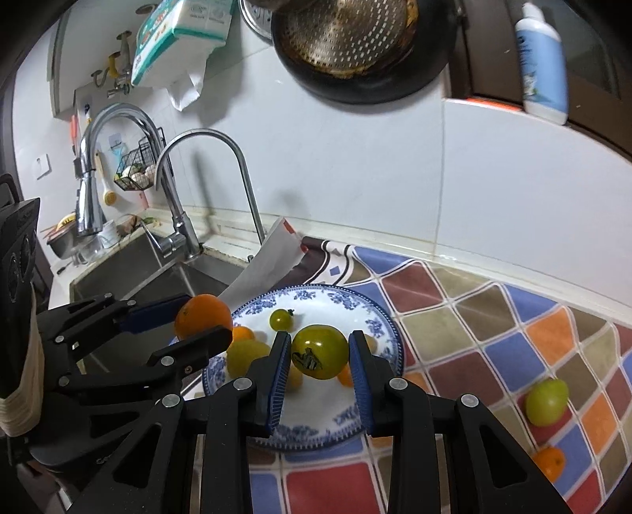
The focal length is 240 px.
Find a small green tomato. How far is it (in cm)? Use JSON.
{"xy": [281, 319], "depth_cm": 27.5}
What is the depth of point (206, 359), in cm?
12.0
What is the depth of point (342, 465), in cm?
15.6
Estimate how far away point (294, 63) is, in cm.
21.2
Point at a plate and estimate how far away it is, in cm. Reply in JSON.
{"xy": [379, 320], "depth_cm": 27.0}
